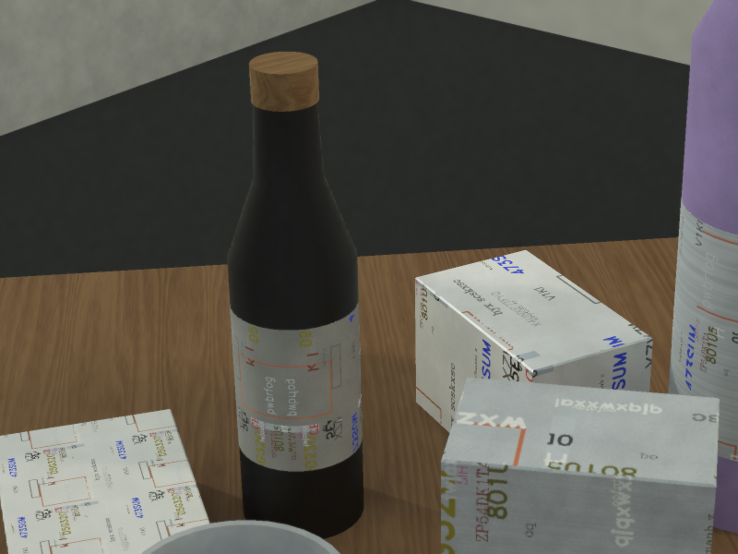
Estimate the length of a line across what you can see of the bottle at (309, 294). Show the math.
Actual size ≈ 5.9 cm
Opposite edges: (230, 297), (358, 293)
Size in pixels = √((358 - 230)² + (297 - 293)²) = 128 px
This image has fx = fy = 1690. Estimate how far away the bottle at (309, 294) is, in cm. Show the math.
Distance = focal length · actual size / size in pixels = 1690 · 5.9 / 128 = 77.9 cm
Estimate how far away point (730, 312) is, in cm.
76.3
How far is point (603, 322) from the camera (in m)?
0.841
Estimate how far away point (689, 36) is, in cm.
362.4
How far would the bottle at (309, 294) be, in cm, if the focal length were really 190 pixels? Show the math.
Distance = focal length · actual size / size in pixels = 190 · 5.9 / 128 = 8.8 cm
